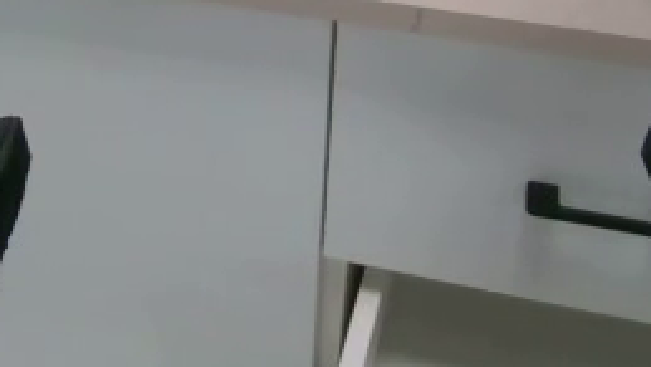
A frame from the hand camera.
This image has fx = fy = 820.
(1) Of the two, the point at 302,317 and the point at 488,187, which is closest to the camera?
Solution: point at 488,187
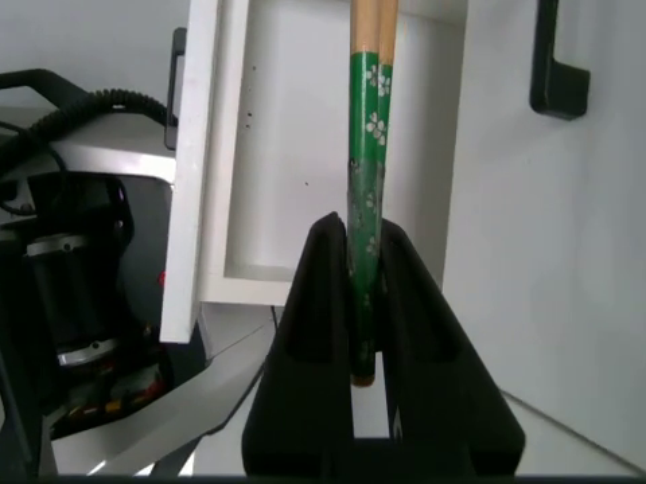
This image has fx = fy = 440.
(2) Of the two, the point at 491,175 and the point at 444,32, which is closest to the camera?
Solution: point at 491,175
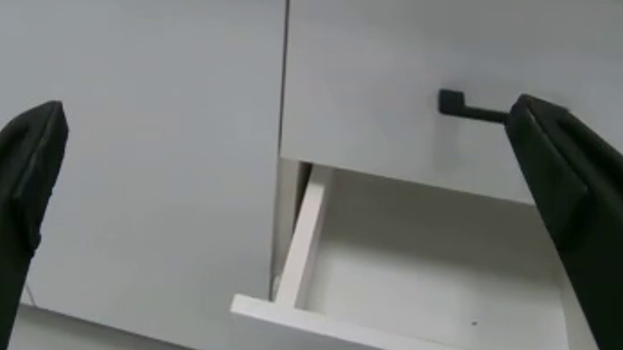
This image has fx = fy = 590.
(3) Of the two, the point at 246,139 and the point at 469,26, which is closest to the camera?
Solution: point at 469,26
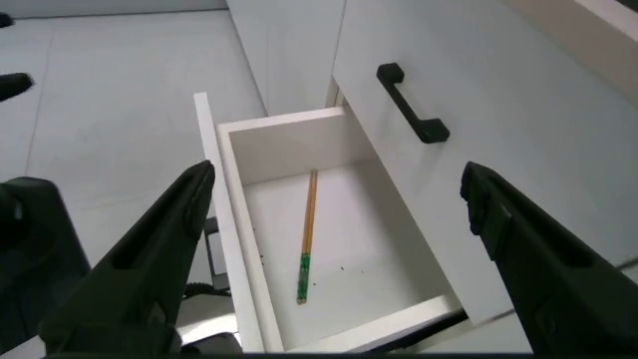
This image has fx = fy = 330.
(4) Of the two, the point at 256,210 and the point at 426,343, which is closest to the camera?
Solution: point at 426,343
